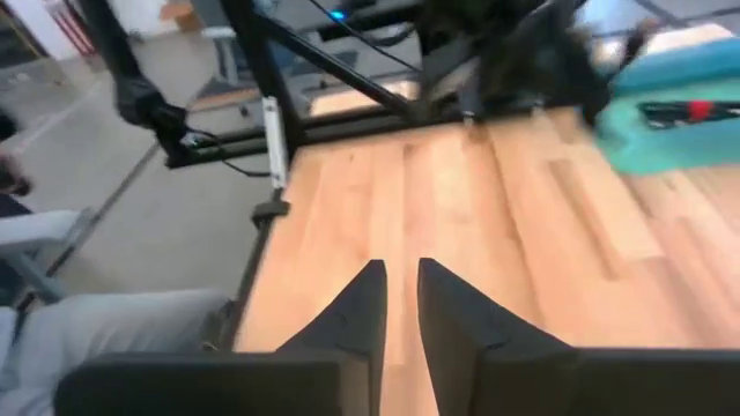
Query: Tell me which of the spot at pixel (280, 56) and the spot at pixel (458, 297) sits nearer to the lens. Answer in a sentence.
Result: That would be the spot at pixel (458, 297).
Query: Tell me which of the spot at pixel (671, 34) and the spot at pixel (429, 162) sits nearer to the lens. Answer in a sentence.
Result: That would be the spot at pixel (429, 162).
Query: Tell me which of the spot at pixel (627, 96) and the spot at pixel (733, 387) sits nearer to the lens. Answer in a sentence.
Result: That would be the spot at pixel (733, 387).
Query: Please report the distance between the lens and the spot at pixel (592, 83). Tell me briefly.
Result: Close to 25.2 cm.
